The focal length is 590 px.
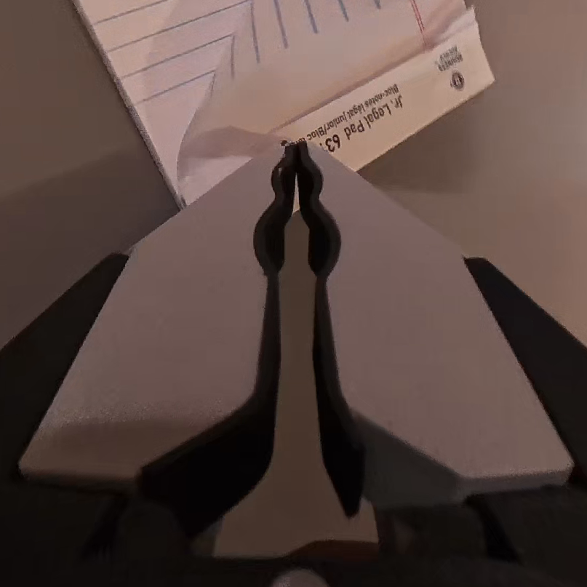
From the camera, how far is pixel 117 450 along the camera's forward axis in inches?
2.75

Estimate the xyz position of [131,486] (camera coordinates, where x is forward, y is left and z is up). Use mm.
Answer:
(67, 17, -20)

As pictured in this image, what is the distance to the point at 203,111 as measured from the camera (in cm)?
14.1

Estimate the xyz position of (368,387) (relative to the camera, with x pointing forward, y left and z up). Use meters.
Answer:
(0.077, -0.009, -0.011)

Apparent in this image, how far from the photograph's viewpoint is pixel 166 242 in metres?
0.098

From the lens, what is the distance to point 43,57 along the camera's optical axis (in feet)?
0.393

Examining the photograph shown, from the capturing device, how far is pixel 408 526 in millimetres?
77

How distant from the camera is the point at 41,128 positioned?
0.121m

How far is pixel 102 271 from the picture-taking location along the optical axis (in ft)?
0.306

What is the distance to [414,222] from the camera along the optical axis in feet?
0.339

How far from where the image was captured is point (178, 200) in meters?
0.140
